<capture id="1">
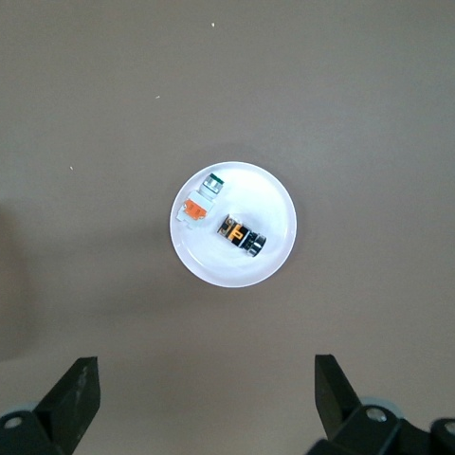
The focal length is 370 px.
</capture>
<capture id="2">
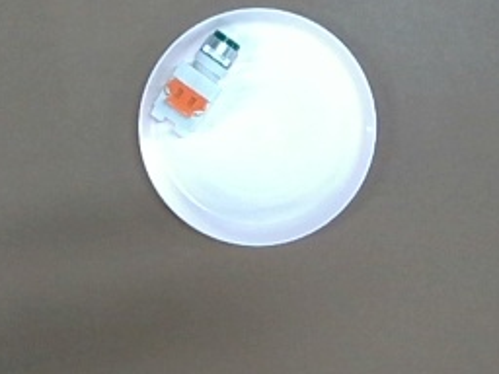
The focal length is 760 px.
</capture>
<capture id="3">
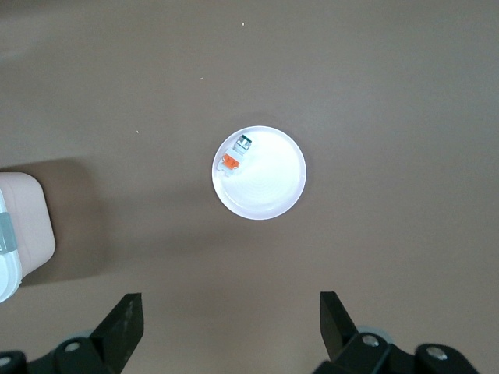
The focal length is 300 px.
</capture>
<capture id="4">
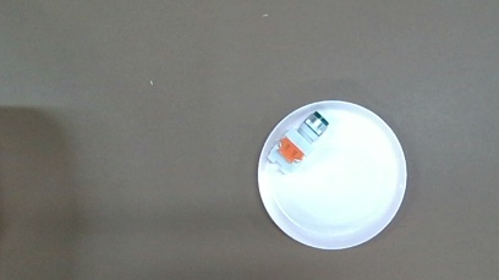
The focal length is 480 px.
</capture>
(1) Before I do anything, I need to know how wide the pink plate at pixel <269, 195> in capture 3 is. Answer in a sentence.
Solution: The physical width of the pink plate at pixel <269, 195> in capture 3 comes out to 18.8 cm.
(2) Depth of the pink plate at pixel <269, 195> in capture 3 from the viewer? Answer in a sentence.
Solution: The pink plate at pixel <269, 195> in capture 3 appears at a camera distance of 61.3 cm.
